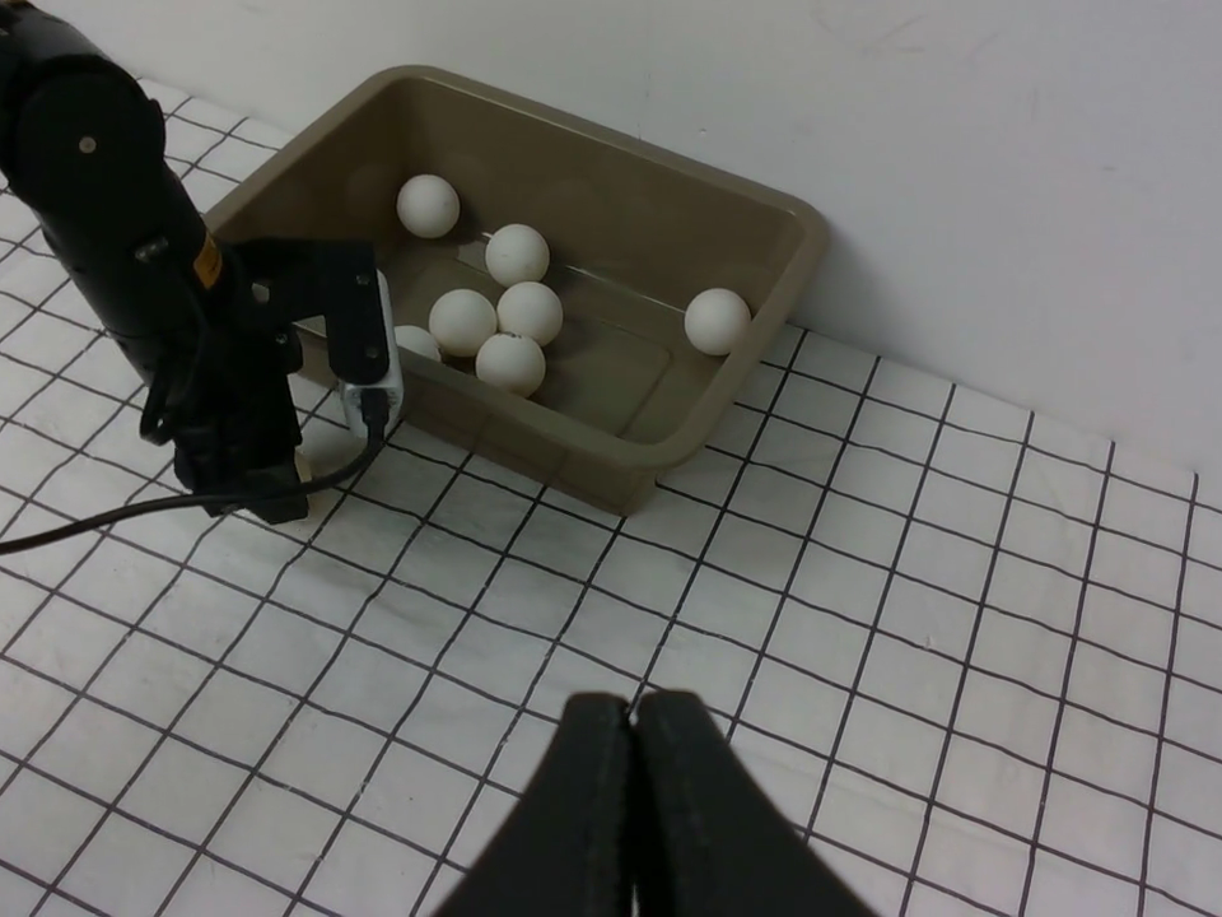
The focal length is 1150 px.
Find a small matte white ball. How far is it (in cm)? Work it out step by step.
Location: (516, 250)
Endpoints: (485, 260), (548, 248)
Apparent size = sqrt((548 - 485)**2 + (260 - 248)**2) = 64 px
Real size ~ 4.0 cm
Distance = focal length * real size / apparent size = 1150 * 4.0 / 64 = 71.9 cm
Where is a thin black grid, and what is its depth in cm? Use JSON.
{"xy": [596, 520], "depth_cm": 62.8}
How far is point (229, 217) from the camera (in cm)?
64.4
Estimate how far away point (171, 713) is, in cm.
54.5
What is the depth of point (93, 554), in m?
0.597
